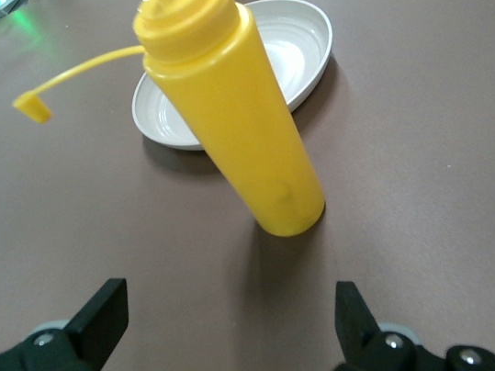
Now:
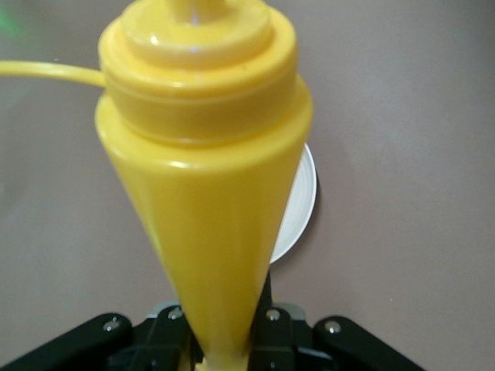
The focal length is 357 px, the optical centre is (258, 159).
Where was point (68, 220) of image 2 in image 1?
[10, 147]
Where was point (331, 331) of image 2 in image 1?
on the gripper
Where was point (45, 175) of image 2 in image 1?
[7, 111]
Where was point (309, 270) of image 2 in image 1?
[313, 146]
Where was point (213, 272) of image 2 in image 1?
moved
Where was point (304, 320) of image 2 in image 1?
on the gripper
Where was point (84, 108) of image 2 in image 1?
[76, 52]
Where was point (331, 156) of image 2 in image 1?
[349, 33]
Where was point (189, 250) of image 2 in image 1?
moved
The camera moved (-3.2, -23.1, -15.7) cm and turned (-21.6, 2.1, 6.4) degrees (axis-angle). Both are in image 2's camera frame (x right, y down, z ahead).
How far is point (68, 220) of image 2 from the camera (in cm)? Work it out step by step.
Match in image 1: (10, 147)
Lens distortion: small
With the camera's turn undone = (10, 147) rotated by (21.6, -2.1, -6.4) degrees = (-37, 35)
Shift in y = 35 − 220 = -185 px
Pixels from centre = 35 − 159 = -124 px
Depth = (focal length × move down − pixels from centre × move ahead) / shift = (357 × (-23.1) − (-124) × (-15.7)) / (-185) = (-8246.7 − 1946.8) / (-185) = -10193.5 / (-185) = 55.1 cm
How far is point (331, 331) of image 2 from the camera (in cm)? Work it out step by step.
Match in image 1: it moves with the camera, so can't triangulate
Estimated depth ≈ 10.7 cm
